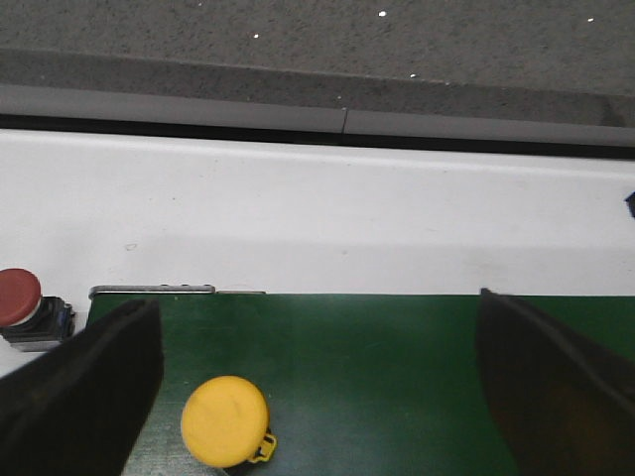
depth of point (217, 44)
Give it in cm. 40.0 cm
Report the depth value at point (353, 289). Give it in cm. 40.2 cm
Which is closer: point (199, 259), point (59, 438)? point (59, 438)
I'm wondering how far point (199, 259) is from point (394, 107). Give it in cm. 21.1 cm
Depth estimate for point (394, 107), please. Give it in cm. 42.7 cm
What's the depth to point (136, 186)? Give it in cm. 43.4 cm
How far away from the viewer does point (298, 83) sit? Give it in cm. 40.4 cm
